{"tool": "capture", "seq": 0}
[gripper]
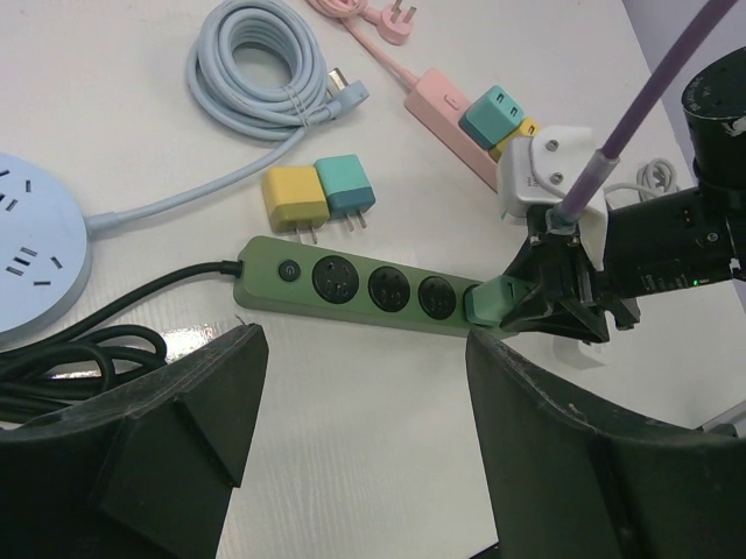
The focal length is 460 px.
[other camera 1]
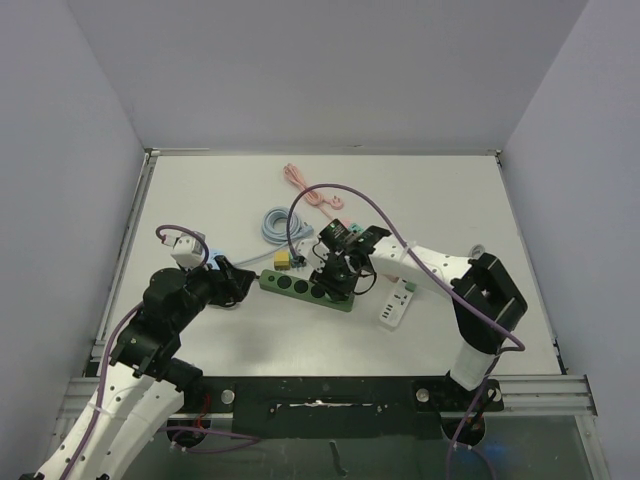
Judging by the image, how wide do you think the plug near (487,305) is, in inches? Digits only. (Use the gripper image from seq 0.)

1.4

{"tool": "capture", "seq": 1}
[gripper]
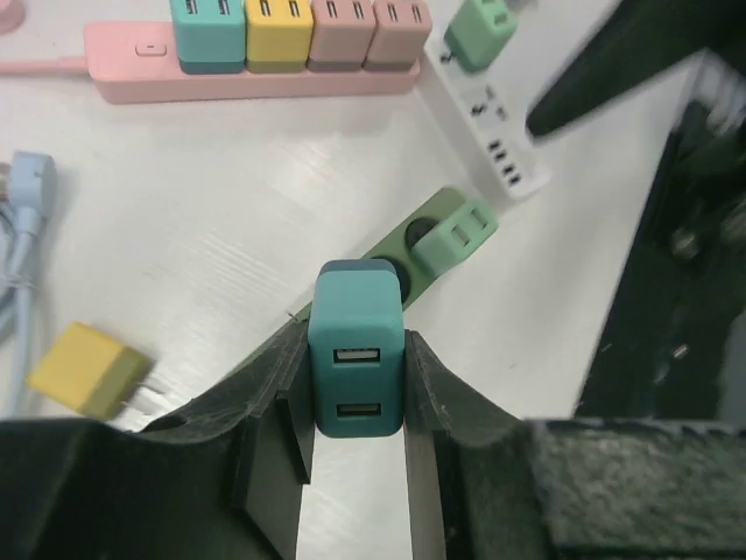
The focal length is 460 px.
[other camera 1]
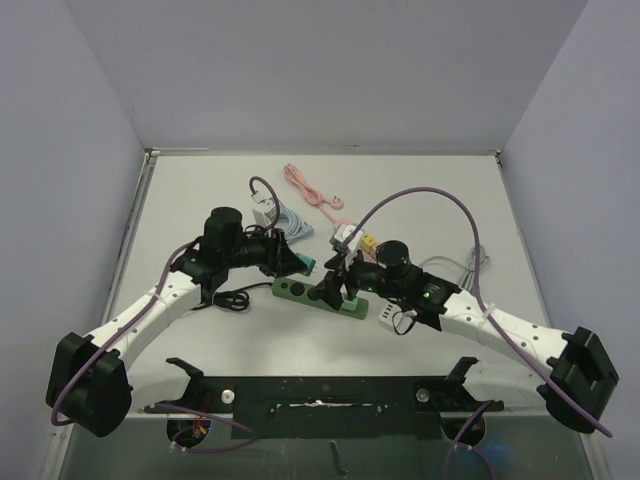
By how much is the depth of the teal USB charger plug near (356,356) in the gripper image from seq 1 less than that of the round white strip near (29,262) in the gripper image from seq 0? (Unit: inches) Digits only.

5.2

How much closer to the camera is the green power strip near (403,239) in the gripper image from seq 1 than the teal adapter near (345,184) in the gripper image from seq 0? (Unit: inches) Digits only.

1.9

